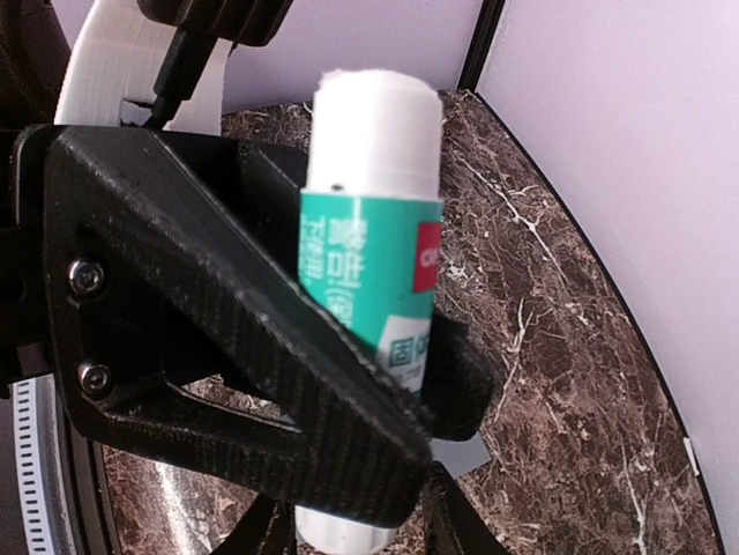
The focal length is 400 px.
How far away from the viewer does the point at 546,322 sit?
1.562ft

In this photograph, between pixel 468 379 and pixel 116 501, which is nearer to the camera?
pixel 468 379

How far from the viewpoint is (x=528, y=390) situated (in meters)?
0.426

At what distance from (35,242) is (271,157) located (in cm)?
5.7

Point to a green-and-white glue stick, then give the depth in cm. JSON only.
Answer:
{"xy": [370, 266], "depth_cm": 4.9}

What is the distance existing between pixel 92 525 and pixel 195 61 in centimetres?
44.3

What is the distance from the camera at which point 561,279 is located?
1.685ft

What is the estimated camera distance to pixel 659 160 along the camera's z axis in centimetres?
41.6

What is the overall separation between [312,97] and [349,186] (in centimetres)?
73.8

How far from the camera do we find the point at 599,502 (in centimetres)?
35.7

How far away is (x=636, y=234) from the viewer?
19.03 inches

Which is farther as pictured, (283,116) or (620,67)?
(283,116)

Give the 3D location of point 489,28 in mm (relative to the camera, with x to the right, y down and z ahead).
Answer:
(261, -499, 654)

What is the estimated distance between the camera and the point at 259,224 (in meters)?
0.092

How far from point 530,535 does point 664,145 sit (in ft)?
1.688

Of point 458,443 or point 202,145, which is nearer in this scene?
point 202,145

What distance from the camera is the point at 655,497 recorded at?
14.10 inches

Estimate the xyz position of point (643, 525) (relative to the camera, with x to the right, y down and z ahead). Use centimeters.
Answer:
(35.9, 31.0, 34.0)
